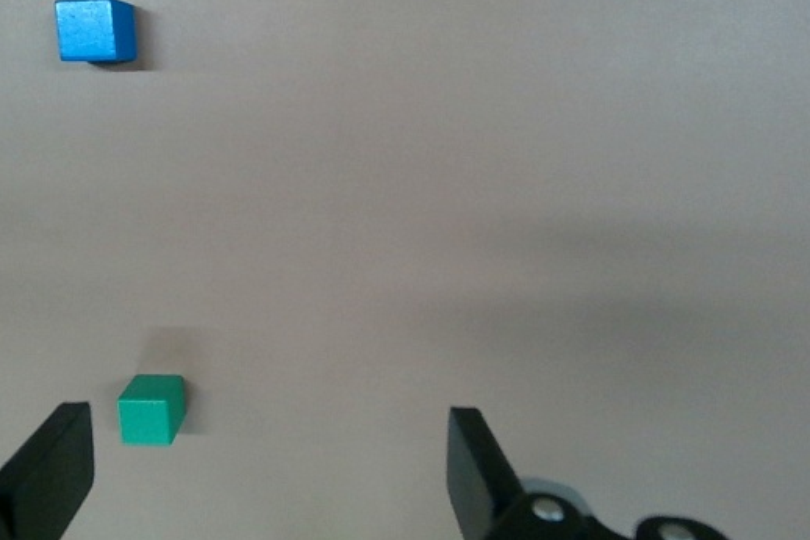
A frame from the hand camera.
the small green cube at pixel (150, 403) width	0.066 meters
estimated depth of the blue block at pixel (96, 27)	0.500 meters
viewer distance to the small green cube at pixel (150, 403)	0.561 meters
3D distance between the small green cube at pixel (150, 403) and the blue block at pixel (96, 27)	0.338 meters
